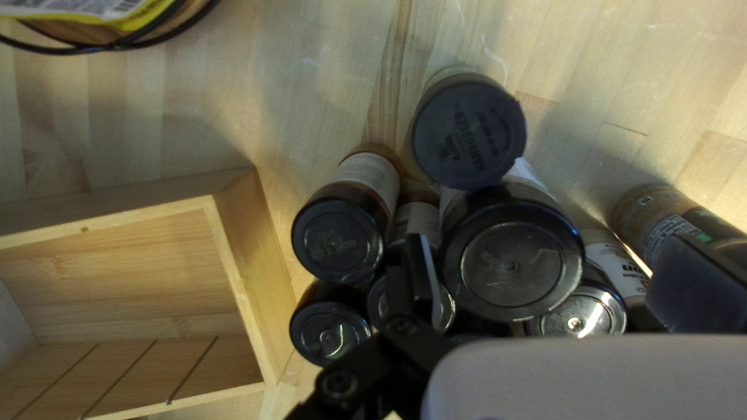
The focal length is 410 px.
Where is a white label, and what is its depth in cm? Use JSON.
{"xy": [616, 263], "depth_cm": 23.2}
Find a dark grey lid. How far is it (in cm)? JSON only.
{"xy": [469, 133], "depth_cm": 15.3}
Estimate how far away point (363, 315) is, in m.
0.201
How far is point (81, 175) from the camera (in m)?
0.319
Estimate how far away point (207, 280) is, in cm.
33.0
